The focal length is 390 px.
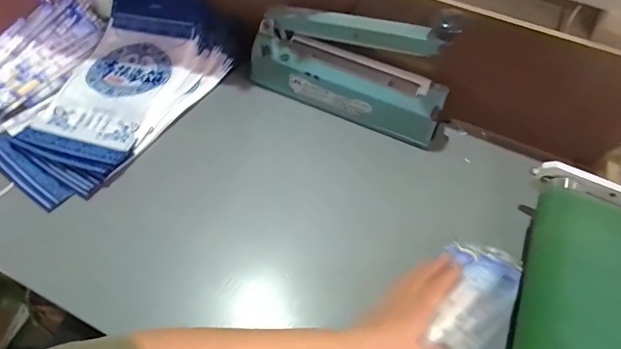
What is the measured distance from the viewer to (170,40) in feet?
2.139

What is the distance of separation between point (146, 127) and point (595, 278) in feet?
1.937

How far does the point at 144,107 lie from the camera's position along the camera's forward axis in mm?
581

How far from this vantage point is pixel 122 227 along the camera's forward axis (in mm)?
656

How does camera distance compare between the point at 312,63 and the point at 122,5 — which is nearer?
the point at 312,63

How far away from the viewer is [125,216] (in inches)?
25.68

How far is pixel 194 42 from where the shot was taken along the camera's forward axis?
64.4 centimetres

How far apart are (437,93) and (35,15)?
2.176ft

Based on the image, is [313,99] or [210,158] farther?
[210,158]

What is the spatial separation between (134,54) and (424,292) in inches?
22.74

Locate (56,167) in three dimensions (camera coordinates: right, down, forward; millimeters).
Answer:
(-349, -10, 533)

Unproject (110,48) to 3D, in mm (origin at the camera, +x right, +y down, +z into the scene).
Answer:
(-336, -212, 653)

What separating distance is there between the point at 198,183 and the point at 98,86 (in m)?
0.219

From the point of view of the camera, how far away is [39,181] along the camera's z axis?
1.738 ft

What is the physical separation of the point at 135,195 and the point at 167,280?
17.2 centimetres

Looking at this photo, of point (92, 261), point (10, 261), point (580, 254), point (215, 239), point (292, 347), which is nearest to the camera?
point (292, 347)

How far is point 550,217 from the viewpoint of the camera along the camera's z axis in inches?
17.46

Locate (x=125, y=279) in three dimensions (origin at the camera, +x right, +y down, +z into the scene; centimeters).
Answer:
(-32.4, 18.4, 67.8)

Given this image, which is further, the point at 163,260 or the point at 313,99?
the point at 163,260

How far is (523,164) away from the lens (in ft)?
1.744

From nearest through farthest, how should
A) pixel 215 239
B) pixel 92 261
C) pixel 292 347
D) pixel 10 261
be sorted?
pixel 292 347 < pixel 10 261 < pixel 92 261 < pixel 215 239

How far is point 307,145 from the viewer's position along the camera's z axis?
70.9cm

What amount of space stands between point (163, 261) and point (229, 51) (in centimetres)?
39.2
